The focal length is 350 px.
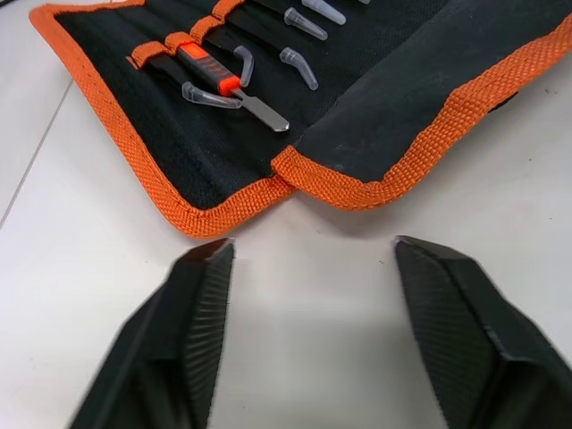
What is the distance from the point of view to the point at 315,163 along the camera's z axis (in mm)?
111

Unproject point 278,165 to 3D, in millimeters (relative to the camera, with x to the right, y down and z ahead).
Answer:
(-3, -16, 117)

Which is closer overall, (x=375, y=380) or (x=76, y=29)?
(x=375, y=380)

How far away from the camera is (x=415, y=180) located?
0.095 meters

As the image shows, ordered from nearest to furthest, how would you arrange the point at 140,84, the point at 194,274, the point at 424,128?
1. the point at 194,274
2. the point at 424,128
3. the point at 140,84

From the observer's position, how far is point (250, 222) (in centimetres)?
11.8

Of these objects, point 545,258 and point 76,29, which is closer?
point 545,258

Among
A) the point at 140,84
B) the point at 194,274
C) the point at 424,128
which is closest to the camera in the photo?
the point at 194,274

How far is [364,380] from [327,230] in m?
0.043

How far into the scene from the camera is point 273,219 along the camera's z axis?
0.381 ft

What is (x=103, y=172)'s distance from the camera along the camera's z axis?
0.156 metres

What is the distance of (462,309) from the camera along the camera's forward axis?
64mm

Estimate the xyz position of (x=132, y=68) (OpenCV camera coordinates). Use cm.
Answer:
(-6.8, -6.4, 15.5)

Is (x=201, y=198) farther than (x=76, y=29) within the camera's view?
No

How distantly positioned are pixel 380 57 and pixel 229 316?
0.351 feet

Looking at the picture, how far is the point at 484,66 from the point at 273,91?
0.073 meters

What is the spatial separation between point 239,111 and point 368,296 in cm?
8.5

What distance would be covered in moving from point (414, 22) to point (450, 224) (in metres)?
0.083

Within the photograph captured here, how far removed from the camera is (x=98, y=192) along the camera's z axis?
150mm

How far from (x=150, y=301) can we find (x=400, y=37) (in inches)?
4.97

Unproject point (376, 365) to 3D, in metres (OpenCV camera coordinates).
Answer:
(0.023, 0.038, 0.088)

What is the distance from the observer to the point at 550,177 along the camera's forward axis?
0.317 ft

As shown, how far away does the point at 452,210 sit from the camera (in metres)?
0.100
